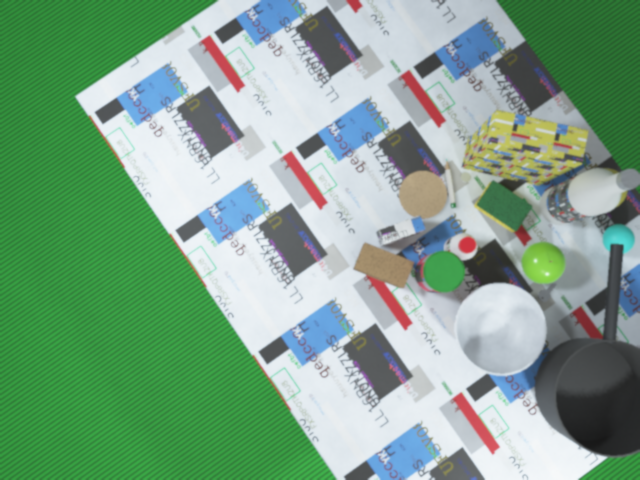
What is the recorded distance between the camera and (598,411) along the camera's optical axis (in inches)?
50.26

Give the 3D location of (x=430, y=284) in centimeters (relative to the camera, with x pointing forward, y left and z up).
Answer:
(119.0, -19.4, -7.8)

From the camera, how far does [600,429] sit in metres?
1.27

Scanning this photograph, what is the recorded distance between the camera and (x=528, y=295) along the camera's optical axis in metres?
1.23

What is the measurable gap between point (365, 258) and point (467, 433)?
0.38m

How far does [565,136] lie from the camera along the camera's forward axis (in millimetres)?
1101

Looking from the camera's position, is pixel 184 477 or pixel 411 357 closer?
pixel 411 357

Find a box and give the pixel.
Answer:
[400, 230]

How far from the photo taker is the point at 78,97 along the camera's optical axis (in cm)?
132.7

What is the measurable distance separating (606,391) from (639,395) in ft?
0.19

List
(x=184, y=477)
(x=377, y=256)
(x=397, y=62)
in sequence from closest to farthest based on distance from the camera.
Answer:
(x=377, y=256) → (x=397, y=62) → (x=184, y=477)

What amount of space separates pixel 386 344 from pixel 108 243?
980 mm

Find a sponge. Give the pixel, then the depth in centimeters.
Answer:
(503,206), 128.5 centimeters

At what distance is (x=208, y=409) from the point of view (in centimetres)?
188.4

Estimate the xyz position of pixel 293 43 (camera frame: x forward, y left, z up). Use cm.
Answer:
(133.8, 5.2, 38.7)

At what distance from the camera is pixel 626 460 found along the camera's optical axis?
1877mm

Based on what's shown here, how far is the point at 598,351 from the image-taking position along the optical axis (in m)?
1.29

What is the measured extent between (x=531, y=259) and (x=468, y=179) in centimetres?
19.6

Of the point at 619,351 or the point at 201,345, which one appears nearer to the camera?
the point at 619,351
